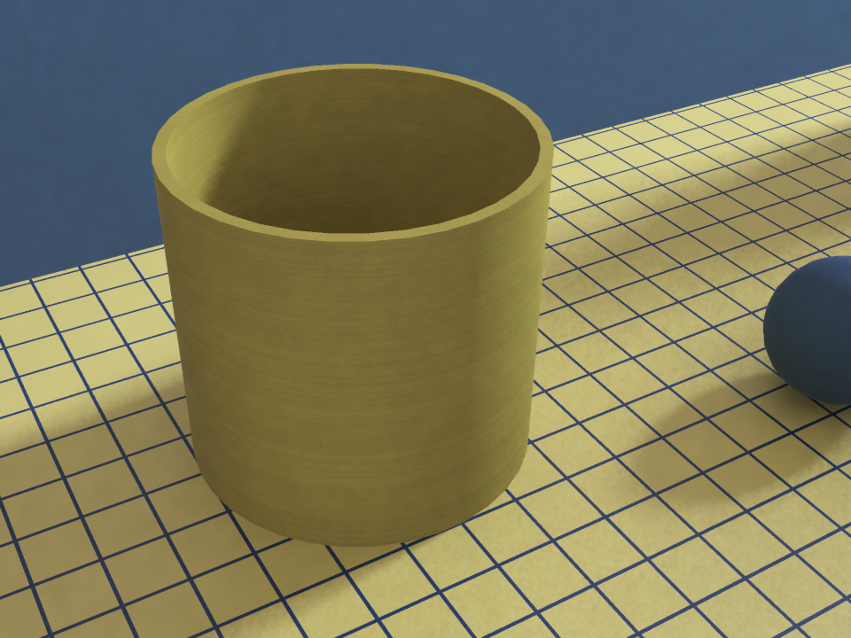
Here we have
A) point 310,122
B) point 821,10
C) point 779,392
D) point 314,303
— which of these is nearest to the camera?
point 314,303

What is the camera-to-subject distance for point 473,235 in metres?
0.21

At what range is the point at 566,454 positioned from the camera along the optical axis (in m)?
0.28

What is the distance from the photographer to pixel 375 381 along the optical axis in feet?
0.74

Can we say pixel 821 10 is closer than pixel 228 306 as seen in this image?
No

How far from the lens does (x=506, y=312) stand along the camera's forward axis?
233 millimetres

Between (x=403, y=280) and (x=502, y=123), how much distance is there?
69mm

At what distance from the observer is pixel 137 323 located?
32.5 centimetres

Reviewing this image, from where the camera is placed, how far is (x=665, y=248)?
364mm

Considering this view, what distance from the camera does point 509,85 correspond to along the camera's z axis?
84.5 centimetres

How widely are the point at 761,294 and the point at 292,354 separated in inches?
7.05

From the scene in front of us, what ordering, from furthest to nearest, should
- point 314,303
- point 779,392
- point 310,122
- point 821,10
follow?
point 821,10 → point 779,392 → point 310,122 → point 314,303

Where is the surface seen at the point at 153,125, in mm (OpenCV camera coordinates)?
(-177, -126, 709)

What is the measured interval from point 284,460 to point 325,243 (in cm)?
5.9

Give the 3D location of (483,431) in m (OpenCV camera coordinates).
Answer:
(0.013, 0.025, 0.248)

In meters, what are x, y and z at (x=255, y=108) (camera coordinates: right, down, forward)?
(-0.042, -0.052, 0.271)

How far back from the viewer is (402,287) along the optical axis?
21.3 centimetres

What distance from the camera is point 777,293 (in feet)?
0.95

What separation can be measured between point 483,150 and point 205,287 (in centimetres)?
8.5

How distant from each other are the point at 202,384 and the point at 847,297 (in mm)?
160

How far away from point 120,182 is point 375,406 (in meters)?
0.54
